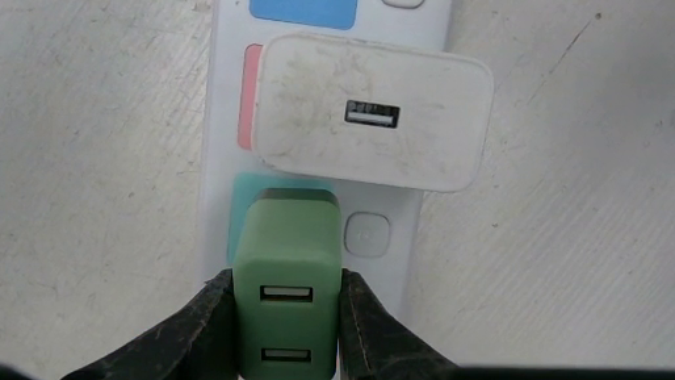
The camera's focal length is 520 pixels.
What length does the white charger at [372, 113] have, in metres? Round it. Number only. 0.05
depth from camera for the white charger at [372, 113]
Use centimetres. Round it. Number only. 12
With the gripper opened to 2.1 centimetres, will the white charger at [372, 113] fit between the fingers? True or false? False
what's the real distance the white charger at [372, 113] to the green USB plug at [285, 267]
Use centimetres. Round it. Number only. 4
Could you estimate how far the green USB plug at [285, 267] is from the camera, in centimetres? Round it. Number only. 12
